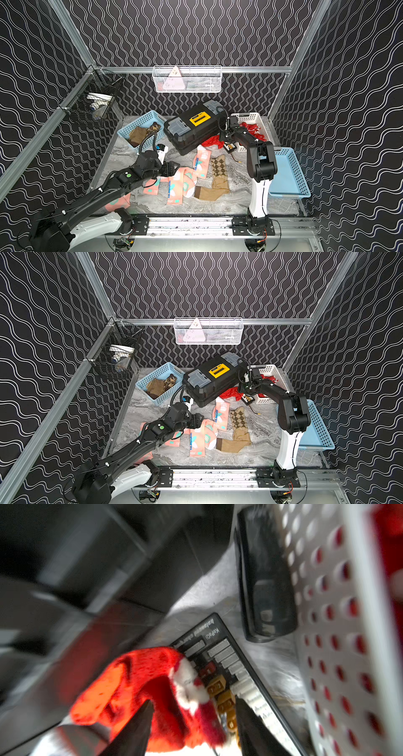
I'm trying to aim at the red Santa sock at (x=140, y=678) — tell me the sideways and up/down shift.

4.5cm to the left; 0.5cm up

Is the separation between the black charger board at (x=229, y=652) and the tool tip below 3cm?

nope

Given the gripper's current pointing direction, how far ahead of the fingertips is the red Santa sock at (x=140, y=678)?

2.0cm

